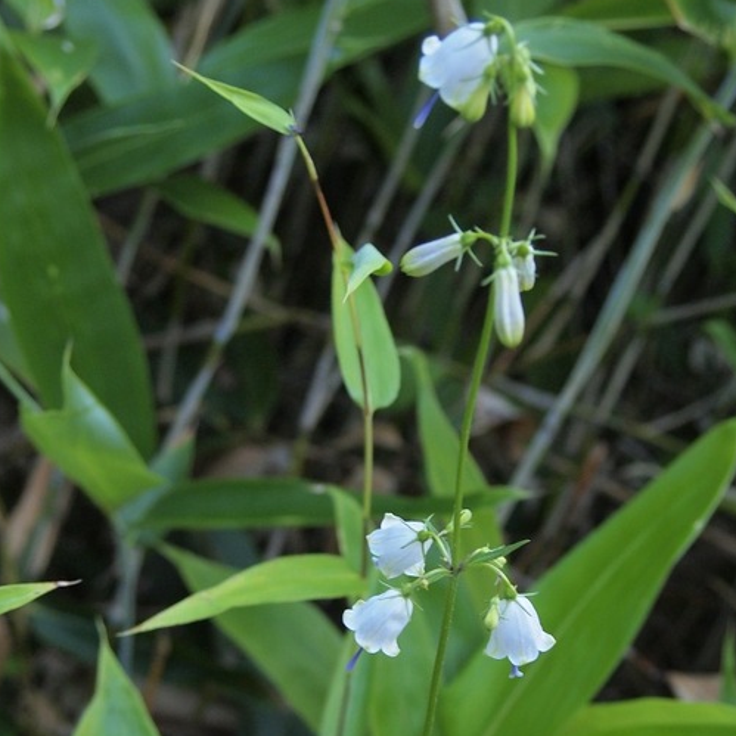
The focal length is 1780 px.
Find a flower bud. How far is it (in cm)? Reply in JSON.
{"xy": [508, 304], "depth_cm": 34.5}
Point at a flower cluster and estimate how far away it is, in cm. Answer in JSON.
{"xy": [398, 606], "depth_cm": 33.2}
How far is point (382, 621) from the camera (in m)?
0.331
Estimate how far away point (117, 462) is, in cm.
49.2
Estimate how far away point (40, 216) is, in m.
0.525
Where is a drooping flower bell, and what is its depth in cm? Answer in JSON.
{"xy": [460, 68], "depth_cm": 35.8}
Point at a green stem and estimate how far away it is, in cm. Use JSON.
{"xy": [456, 549], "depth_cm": 33.8}
